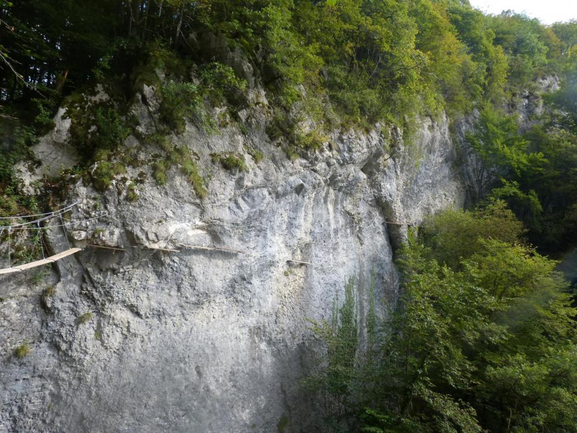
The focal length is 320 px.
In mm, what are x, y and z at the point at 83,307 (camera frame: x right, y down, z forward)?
(-3957, 1753, 6195)

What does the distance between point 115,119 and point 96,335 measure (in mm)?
4576

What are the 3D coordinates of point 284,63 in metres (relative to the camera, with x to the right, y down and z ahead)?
(-0.11, -4.37, 9.16)

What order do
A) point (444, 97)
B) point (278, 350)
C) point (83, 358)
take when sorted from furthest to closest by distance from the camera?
point (444, 97)
point (278, 350)
point (83, 358)

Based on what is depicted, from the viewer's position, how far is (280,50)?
8898 millimetres

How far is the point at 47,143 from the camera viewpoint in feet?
21.6

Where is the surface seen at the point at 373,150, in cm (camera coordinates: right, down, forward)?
(305, -236, 1159)

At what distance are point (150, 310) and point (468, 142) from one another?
58.6 feet

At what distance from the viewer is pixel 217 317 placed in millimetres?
7637

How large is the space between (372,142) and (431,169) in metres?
5.91

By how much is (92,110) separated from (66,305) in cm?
419

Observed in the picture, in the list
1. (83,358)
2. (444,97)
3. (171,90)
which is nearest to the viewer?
(83,358)

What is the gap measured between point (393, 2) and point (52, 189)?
460 inches

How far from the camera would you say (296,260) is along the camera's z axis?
9523 mm

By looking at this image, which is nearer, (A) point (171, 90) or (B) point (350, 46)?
(A) point (171, 90)

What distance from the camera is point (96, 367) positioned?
602 centimetres

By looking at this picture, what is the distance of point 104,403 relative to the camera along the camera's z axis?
5.92 m

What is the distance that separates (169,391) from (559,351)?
8.78m

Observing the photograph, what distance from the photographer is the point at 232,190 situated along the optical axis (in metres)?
8.02

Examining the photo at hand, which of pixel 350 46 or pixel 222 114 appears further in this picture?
pixel 350 46

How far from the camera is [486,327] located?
7.32 m

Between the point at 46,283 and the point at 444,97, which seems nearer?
the point at 46,283

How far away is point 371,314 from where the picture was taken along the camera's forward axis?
10.8 metres
